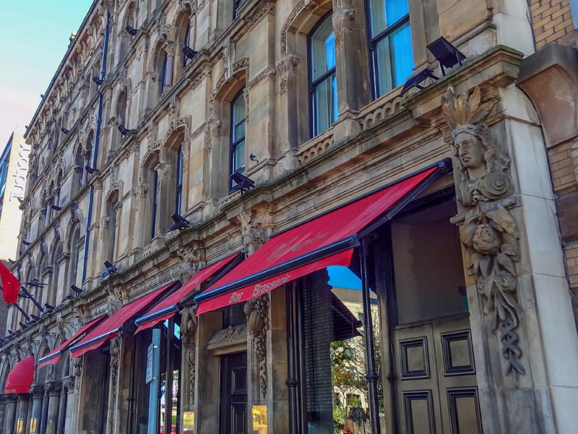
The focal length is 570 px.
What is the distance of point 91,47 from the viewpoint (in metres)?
31.0

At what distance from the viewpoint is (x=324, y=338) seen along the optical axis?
33.0 feet

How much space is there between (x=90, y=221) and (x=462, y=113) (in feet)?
63.4

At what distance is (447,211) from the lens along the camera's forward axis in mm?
8477

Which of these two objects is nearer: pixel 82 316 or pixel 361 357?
pixel 361 357

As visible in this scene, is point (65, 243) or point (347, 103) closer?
point (347, 103)

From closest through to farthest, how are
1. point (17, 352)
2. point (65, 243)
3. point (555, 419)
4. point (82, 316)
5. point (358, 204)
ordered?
point (555, 419)
point (358, 204)
point (82, 316)
point (65, 243)
point (17, 352)

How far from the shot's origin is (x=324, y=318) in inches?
401

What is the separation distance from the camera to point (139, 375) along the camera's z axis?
55.9ft

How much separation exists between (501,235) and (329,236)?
2.39m

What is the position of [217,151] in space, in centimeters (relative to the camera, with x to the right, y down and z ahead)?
(-181, -165, 1447)

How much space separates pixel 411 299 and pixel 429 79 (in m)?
3.27

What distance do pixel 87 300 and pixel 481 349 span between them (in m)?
17.9

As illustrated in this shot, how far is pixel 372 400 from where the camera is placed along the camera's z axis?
27.5 feet

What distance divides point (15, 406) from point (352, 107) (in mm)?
30466

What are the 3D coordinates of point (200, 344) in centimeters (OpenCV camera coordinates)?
(-200, 287, 1293)

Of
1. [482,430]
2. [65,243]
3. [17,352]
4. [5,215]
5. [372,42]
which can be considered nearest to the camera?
[482,430]

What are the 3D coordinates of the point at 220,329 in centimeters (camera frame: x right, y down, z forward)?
(-159, 258, 1320)

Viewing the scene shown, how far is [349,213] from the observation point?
849cm

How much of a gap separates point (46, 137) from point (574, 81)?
37.8 metres

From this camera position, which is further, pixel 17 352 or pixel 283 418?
pixel 17 352

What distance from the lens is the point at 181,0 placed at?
1862 cm

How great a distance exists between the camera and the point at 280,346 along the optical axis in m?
10.5
